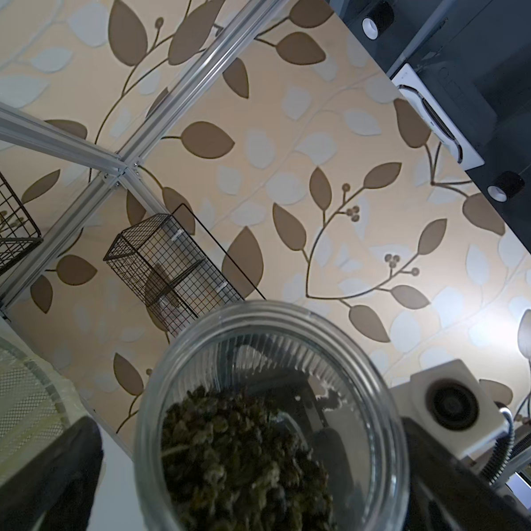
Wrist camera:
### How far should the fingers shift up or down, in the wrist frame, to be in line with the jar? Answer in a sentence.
Aligning the fingers with the jar, as seen in the wrist camera, takes a vertical move of 0.022 metres up.

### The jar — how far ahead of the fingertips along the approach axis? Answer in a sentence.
Along where the gripper points, the separation between its tips and the jar is 0.012 metres.

